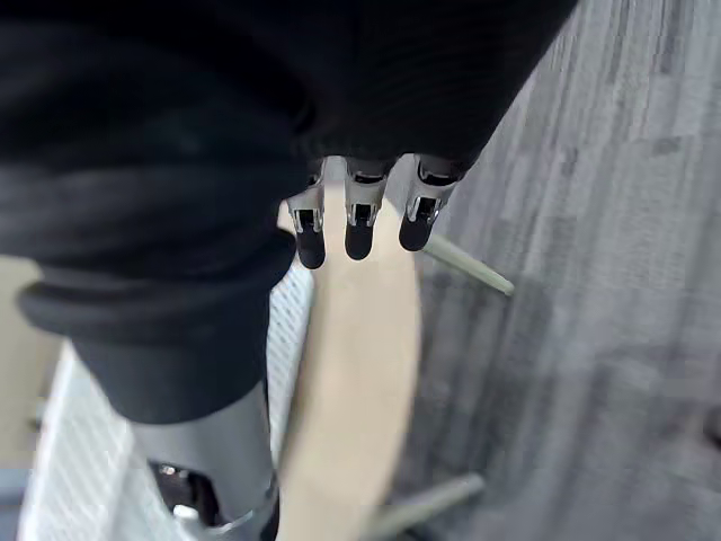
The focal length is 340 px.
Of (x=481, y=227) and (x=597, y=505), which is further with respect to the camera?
(x=481, y=227)

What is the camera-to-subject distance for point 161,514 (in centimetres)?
24.5

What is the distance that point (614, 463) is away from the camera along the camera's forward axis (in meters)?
0.507

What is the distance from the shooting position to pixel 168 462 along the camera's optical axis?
67mm

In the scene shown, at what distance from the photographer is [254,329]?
6.5 centimetres

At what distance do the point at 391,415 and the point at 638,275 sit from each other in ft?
1.629

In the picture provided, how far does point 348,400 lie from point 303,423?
0.062 m

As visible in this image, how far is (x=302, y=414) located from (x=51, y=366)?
0.338m

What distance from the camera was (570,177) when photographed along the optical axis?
2.004 feet

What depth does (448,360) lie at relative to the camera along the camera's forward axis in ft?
2.294

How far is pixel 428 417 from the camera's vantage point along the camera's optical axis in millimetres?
706

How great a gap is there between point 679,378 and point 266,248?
25.52 inches

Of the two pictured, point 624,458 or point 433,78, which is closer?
point 433,78

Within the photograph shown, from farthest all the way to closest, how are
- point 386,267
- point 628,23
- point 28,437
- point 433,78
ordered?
point 628,23
point 28,437
point 386,267
point 433,78

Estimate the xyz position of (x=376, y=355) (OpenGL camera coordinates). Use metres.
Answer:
(0.022, -0.060, -0.293)

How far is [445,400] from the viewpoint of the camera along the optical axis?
689 mm

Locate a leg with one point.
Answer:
(469, 265)

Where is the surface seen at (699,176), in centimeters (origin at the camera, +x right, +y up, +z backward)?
(51.3, 16.2, -49.4)
